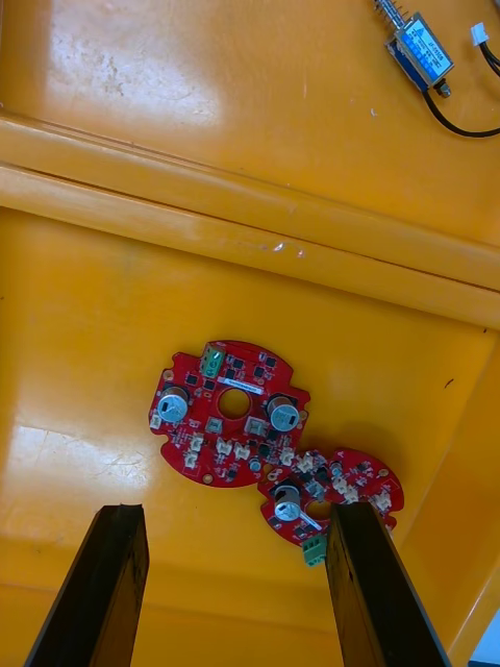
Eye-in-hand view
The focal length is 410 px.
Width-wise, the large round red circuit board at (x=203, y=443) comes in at 92 millimetres.
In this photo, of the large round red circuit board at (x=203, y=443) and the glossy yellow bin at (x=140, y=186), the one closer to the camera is the glossy yellow bin.
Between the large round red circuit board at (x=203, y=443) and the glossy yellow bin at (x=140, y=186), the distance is 154 millimetres.
